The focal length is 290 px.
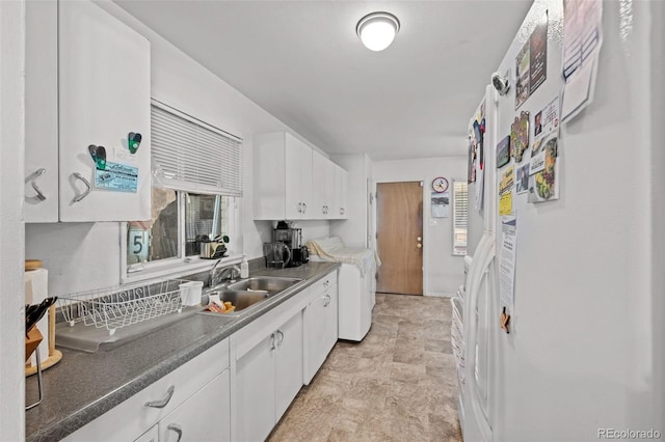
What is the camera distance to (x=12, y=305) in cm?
41

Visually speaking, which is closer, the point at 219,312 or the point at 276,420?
the point at 219,312

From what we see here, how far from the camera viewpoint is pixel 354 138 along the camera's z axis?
3775 mm

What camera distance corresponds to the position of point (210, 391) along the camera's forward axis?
4.06 ft

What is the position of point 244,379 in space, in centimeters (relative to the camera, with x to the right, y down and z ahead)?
(-46, 83, 155)

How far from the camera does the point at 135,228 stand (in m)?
1.61

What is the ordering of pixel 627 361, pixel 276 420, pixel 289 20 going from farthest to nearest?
pixel 276 420
pixel 289 20
pixel 627 361

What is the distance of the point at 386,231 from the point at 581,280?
4899 mm

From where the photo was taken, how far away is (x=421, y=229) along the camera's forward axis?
5.15 meters

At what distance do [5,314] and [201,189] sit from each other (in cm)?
173

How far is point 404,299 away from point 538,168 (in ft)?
15.4

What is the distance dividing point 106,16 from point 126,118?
1.19ft

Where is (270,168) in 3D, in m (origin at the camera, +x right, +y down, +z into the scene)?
(-0.54, -0.46, 2.57)

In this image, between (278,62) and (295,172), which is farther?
(295,172)

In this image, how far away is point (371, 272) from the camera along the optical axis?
384 cm

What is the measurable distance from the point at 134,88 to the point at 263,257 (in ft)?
6.00

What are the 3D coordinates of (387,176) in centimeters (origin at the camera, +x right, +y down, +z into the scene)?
(98, -80, 530)

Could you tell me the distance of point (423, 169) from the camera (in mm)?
5113

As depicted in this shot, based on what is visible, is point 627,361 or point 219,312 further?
point 219,312

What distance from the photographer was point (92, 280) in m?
1.35

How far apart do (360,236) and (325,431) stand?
9.49 feet

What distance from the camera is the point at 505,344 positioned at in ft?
2.52

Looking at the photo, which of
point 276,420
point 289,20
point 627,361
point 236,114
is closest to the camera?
point 627,361
